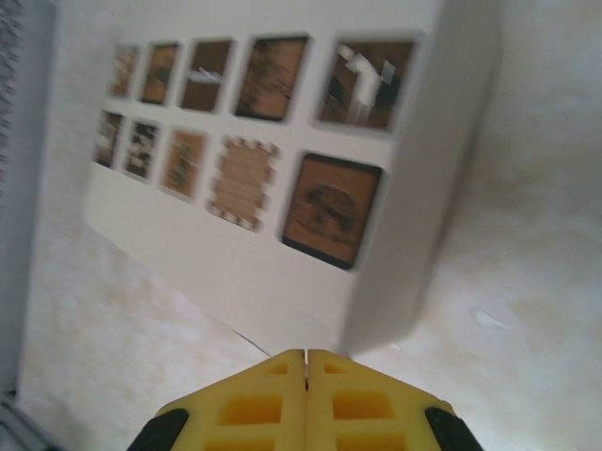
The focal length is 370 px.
Q: What is the range offset of the spot at pixel (x=485, y=222) behind the spot at pixel (x=355, y=72)? [cm]
A: 4.6
Q: How far does the spot at pixel (x=361, y=54) lie from the point of view of this shot? [cm]
A: 13.8
Q: The spot at pixel (x=361, y=54) from the spot at pixel (x=485, y=222), distance? [cm]
A: 10.5
